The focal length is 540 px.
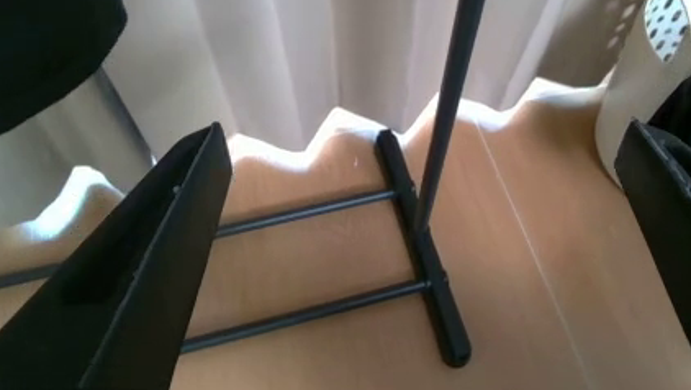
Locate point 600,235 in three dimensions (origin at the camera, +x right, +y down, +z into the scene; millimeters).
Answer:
(429, 67, 878)

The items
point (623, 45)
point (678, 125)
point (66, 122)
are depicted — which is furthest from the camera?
point (623, 45)

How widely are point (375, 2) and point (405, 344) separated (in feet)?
1.607

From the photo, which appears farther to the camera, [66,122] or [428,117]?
[428,117]

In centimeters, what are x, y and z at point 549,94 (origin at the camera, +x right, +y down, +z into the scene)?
(40.2, -19.9, 102.0)

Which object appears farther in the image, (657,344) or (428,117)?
(428,117)

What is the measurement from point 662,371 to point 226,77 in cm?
77.3

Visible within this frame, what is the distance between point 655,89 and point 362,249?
1.625 ft

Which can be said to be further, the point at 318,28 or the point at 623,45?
the point at 623,45

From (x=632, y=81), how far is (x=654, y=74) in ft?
0.213

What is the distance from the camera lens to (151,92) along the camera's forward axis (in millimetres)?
719

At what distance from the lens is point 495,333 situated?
80.2cm

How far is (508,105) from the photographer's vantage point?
966 millimetres

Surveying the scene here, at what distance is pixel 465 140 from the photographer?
982 mm

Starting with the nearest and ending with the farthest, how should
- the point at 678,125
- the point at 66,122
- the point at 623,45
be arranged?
the point at 678,125 < the point at 66,122 < the point at 623,45

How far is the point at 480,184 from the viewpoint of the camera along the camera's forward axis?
93.3cm

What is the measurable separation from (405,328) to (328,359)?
0.395ft

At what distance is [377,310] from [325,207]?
0.188 metres

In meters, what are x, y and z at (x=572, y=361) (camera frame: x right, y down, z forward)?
(0.334, 0.244, 0.779)

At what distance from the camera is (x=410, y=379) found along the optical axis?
0.774m

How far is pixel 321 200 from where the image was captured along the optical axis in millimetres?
920

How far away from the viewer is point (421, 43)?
30.67 inches

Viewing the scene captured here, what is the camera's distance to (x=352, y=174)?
94.4 cm
